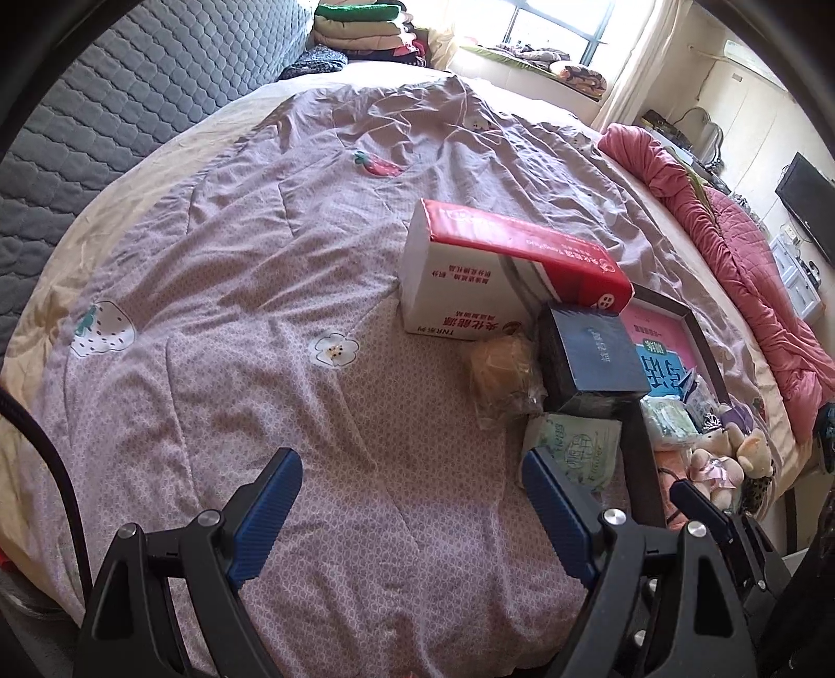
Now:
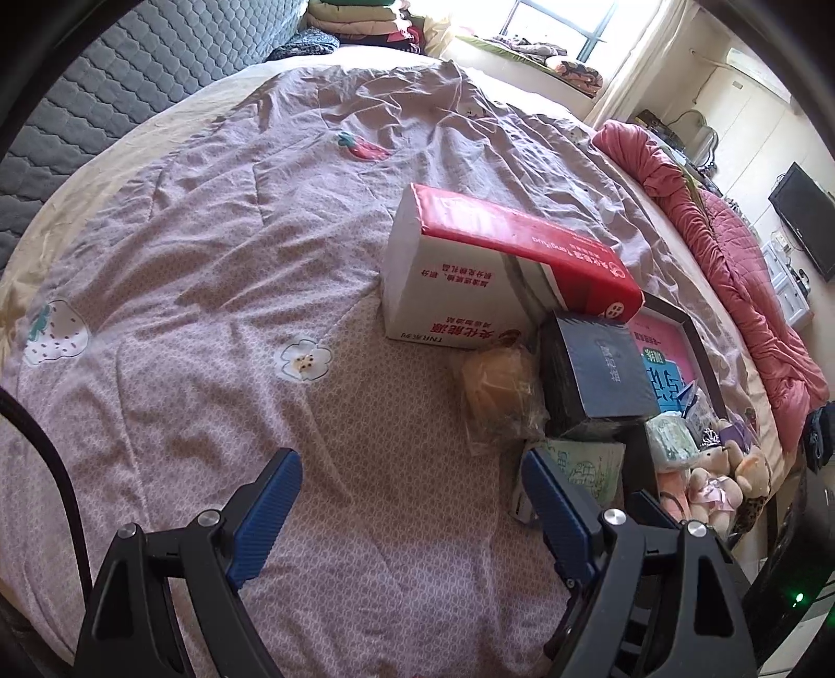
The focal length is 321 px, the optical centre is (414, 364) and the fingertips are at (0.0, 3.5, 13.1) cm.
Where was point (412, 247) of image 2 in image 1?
[423, 254]
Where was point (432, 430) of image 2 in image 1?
[445, 408]
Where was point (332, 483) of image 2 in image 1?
[359, 452]
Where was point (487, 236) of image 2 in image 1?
[486, 241]
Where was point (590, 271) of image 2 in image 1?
[580, 267]
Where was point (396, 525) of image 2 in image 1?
[414, 489]
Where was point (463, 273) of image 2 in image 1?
[467, 272]
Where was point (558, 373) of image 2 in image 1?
[554, 356]
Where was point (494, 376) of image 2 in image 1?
[497, 358]
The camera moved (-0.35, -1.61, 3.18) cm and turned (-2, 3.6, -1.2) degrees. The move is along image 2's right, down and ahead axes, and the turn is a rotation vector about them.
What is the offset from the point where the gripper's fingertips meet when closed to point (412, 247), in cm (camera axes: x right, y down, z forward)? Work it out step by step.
Match in image 1: (423, 254)
Lens distortion: small
Without the rotation = (423, 254) rotated by (2, -3.6, 1.2) degrees = (405, 241)
Parallax in x = 405 - 412 = -7 px, too small to triangulate
Depth by eye ≈ 15.7 cm
Right of the camera ≈ -0.1 cm
Down from the camera ≈ -6.0 cm
Offset = (right, down, depth) - fingertips = (-0.1, -6.0, 15.7) - (0.0, 3.5, 13.1) = (-0.1, -9.5, 2.6) cm
Would the fingertips close on that exact spot? no
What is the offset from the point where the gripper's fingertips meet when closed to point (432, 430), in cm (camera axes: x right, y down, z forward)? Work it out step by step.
Match in image 1: (445, 408)
Lens distortion: small
Without the rotation = (445, 408) rotated by (2, -3.6, 1.2) degrees = (424, 397)
Parallax in y = 397 - 430 = -33 px
Pixels from centre = 397 - 364 = 33 px
Depth = (focal length · move down - pixels from centre · move ahead) / parallax = (321 · (-1.61) - 33 · 3.18) / (-33) = (-516.81 - 104.94) / (-33) = -621.75 / (-33) = 18.8 cm
Right of the camera = (x - centre x) · depth / focal length = (432 - 414) · 18.8 / 321 = 1.1 cm
Down from the camera = (y - centre y) · depth / focal length = (430 - 364) · 18.8 / 321 = 3.9 cm
Offset = (right, down, depth) - fingertips = (1.1, 3.9, 18.8) - (0.0, 3.5, 13.1) = (1.1, 0.4, 5.7) cm
Would the fingertips close on that exact spot? no
